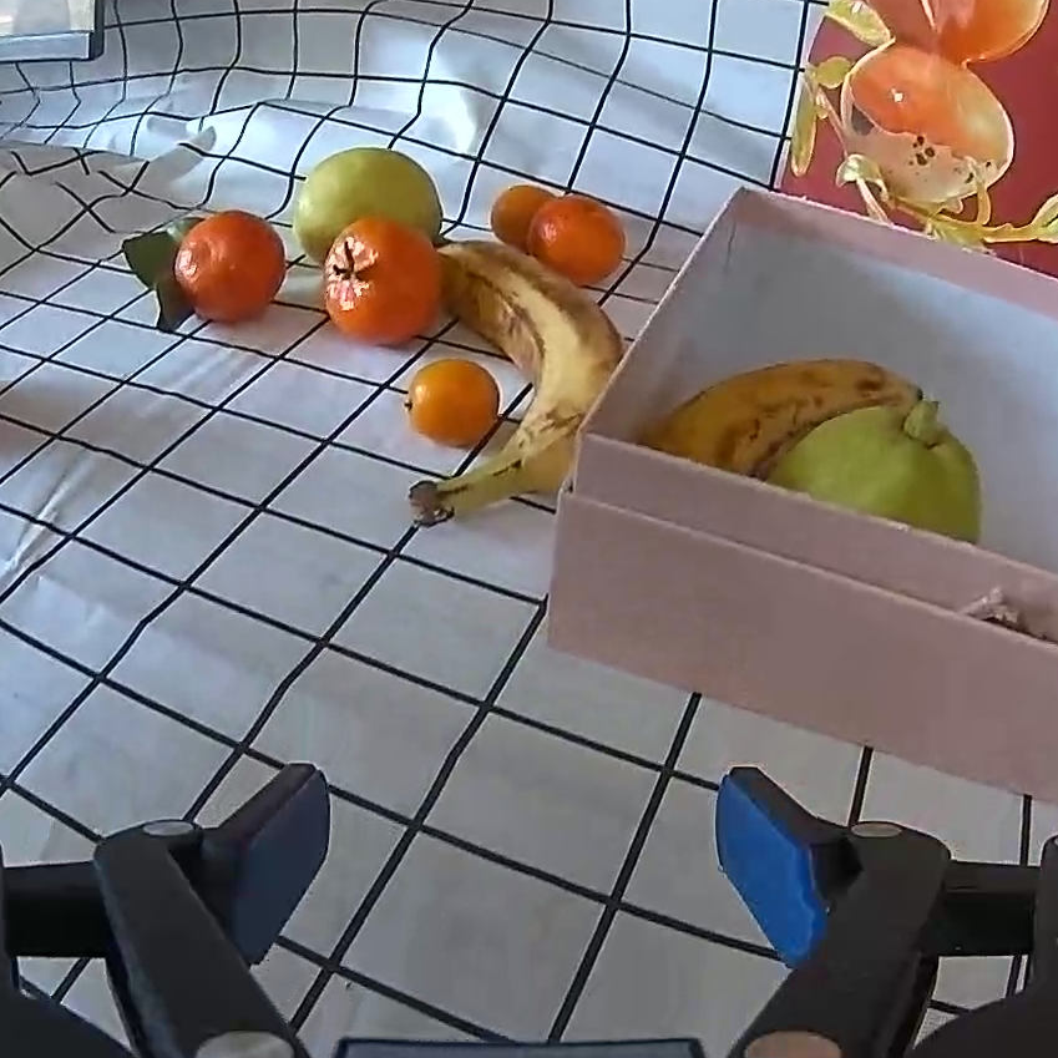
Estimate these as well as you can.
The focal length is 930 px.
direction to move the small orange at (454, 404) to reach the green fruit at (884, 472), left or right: right
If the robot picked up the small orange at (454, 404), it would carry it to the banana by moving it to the right in the frame.
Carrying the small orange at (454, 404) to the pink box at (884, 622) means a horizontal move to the right in the frame.
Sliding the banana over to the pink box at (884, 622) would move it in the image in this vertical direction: down.
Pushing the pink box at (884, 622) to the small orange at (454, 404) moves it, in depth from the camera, farther
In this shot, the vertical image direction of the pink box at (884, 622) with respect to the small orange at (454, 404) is down.
